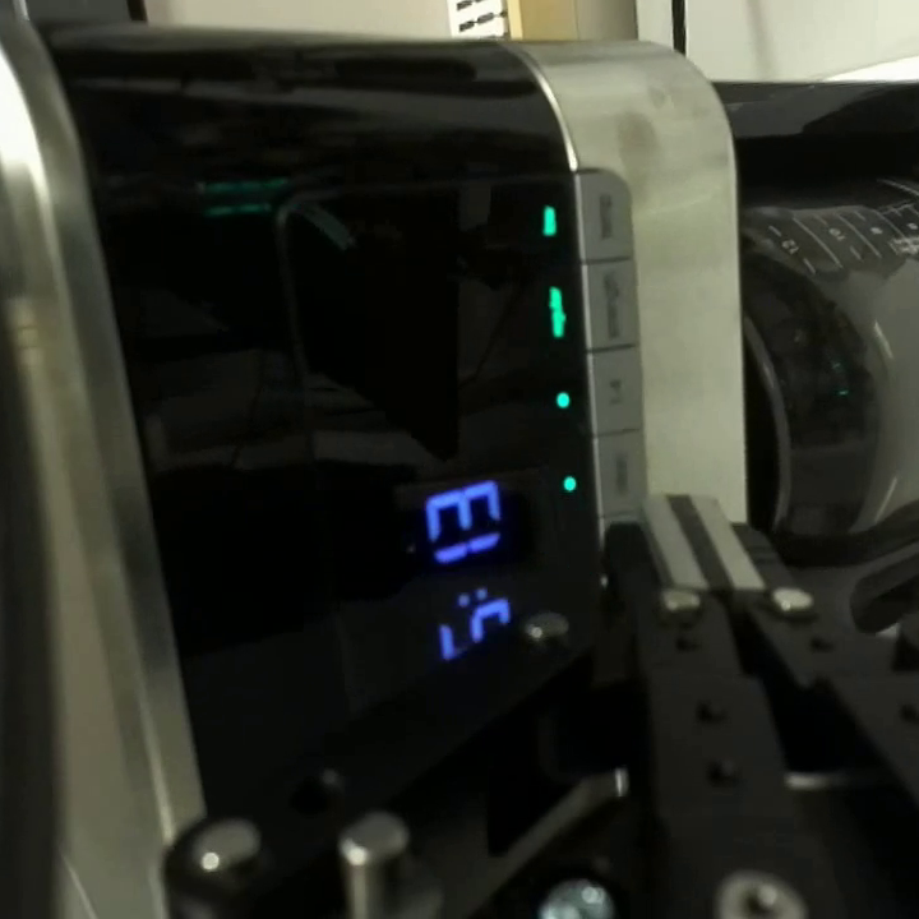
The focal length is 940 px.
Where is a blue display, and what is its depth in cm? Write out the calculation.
Position in the image: (471, 537)
Endpoints: (426, 532), (502, 513)
Size in pixels = √((502 - 426)² + (532 - 513)²) = 78 px
Actual size ≈ 1.5 cm
Distance = focal length · actual size / size in pixels = 940 · 1.5 / 78 = 18.1 cm
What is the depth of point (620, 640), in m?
0.127
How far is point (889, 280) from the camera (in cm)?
27.9
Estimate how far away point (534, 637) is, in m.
0.117
